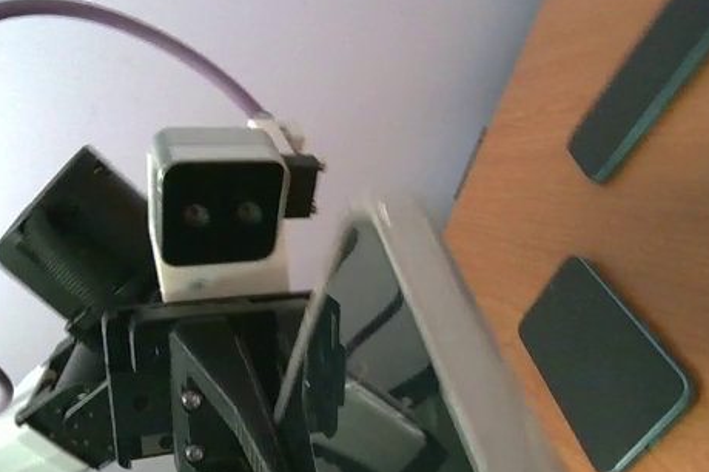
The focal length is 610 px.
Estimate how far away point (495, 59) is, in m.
0.66
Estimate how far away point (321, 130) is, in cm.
66.4
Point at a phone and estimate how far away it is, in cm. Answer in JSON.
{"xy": [620, 389], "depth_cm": 32.8}
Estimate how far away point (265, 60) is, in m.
0.64
